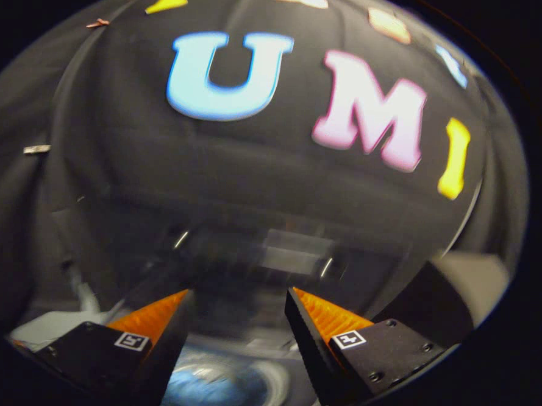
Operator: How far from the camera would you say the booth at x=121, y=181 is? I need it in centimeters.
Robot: 46 cm
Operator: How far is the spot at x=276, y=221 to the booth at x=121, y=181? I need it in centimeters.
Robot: 47 cm
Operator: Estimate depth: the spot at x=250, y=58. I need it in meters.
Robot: 0.38 m
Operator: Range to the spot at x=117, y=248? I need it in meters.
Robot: 0.54 m
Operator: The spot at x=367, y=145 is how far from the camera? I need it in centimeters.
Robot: 47 cm
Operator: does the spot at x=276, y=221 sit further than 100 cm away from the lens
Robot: no
